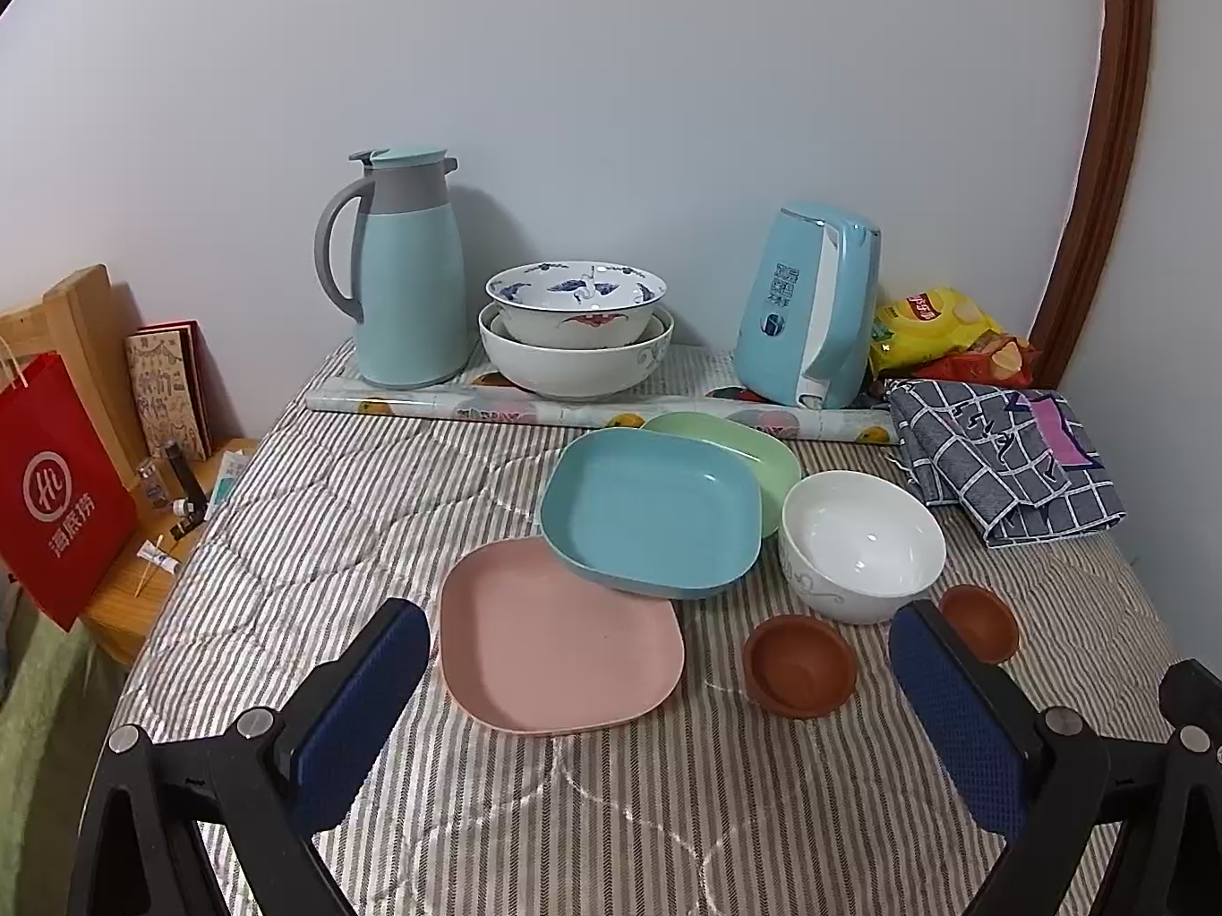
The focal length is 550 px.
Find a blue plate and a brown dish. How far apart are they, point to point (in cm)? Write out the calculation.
Blue plate: pixel (647, 513), depth ≈ 38.2 cm
Brown dish: pixel (980, 618), depth ≈ 34.9 cm
Gap in the image plane ≈ 26.3 cm
Depth gap = 38.2 - 34.9 = 3.3 cm
Distance = √(gap in the image plane² + depth gap²) = √(26.3² + 3.3²) = 26.5 cm
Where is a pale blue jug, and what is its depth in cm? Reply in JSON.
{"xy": [408, 267], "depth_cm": 46.3}
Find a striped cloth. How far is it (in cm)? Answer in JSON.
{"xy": [712, 841], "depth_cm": 23.5}
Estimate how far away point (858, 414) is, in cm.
52.7
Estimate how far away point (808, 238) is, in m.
0.485
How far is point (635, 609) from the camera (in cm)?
34.5
